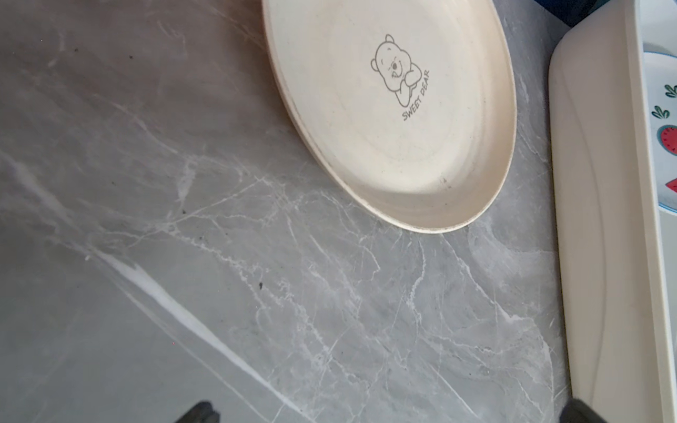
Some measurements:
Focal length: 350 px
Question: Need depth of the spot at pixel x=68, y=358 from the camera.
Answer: around 14.1 cm

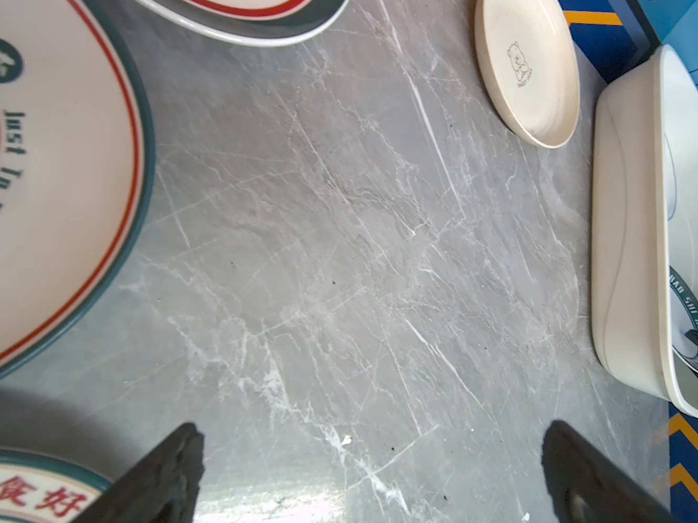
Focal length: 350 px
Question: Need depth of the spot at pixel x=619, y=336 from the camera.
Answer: around 41.0 cm

